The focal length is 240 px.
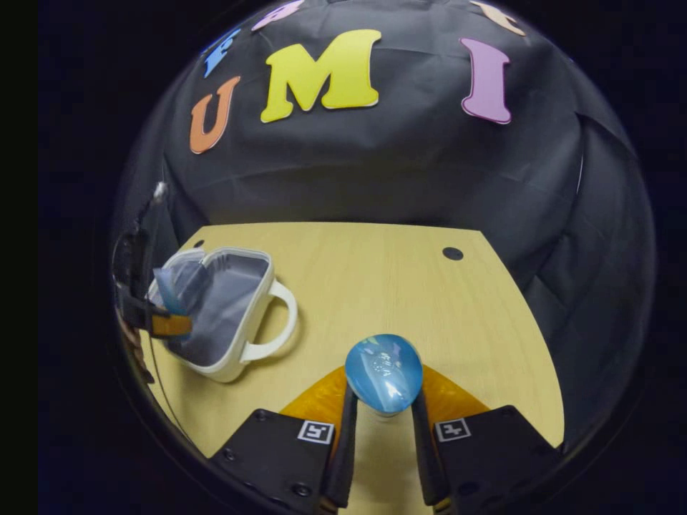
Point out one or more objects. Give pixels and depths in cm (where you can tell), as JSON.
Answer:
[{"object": "tube", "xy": [165, 297]}, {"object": "round blue cap", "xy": [383, 372]}, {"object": "suitcase", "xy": [249, 343], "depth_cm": 28.7}, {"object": "wooden table", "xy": [381, 286], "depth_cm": 44.6}]

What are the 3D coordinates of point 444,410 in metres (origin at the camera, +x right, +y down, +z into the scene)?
(0.043, 0.077, 0.076)

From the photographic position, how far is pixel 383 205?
678mm

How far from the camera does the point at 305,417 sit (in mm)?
79

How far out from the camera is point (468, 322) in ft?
1.151

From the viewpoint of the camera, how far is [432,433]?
0.062 m

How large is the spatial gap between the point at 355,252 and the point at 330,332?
0.814ft

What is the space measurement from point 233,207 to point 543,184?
1.035m

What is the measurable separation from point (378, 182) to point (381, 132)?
163mm

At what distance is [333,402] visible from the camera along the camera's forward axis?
0.303 ft

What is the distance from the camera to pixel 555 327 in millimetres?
643

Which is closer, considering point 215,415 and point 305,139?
point 215,415

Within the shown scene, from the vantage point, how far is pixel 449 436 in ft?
0.179

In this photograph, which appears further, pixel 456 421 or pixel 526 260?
pixel 526 260

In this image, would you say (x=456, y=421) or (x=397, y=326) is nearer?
(x=456, y=421)

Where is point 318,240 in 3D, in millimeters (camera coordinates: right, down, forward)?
(-64, -50, 604)

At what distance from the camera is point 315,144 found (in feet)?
1.934

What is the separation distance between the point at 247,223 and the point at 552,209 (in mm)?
1074
